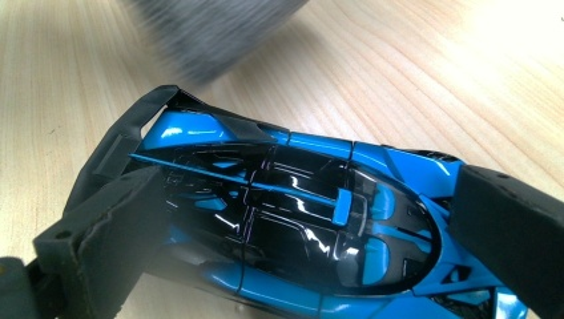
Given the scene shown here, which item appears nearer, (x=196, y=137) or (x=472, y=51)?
(x=196, y=137)

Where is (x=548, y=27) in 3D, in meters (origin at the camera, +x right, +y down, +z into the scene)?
(0.151, -0.074, 0.163)

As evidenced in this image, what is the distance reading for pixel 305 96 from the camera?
149 millimetres

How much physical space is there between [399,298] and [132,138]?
9.4 cm

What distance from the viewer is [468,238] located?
0.07 metres

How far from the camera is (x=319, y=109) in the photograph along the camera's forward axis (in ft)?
0.47

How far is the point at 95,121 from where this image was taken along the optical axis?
0.15 meters

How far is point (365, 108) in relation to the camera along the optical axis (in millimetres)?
142

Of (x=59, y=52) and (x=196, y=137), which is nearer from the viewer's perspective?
(x=196, y=137)

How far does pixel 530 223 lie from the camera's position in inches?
2.26

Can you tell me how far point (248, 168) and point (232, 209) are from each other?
0.048ft

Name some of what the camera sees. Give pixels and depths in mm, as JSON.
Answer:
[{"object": "car", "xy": [299, 200], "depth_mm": 79}, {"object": "cloth", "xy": [205, 25], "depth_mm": 113}]

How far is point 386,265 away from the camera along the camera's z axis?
7.9cm

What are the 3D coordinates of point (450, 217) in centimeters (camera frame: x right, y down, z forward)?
(4.6, 1.6, 7.8)

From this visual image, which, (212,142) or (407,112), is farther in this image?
(407,112)

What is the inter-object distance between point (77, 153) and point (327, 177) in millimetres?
124

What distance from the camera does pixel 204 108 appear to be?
0.361ft

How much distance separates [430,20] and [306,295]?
0.18 m
